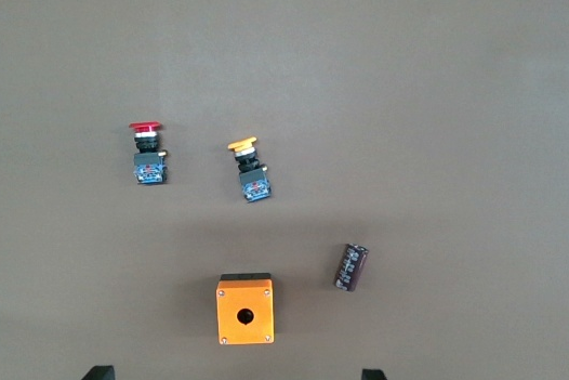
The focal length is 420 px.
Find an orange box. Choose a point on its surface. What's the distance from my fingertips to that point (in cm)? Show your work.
Where the fingertips would meet: at (242, 379), depth: about 16.4 cm
Orange box: at (243, 295), depth: about 54.1 cm
Forward = object depth - fingertip depth = 54.1 - 16.4 = 37.7 cm
Right of the fingertips: about -2.3 cm
Down from the fingertips: about 2.8 cm
Straight-line distance = sqrt(forward^2 + right^2 + down^2) = sqrt(37.7^2 + (-2.3)^2 + 2.8^2) = 37.9 cm
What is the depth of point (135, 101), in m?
0.55
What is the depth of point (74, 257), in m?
0.59
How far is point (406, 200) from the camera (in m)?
0.58
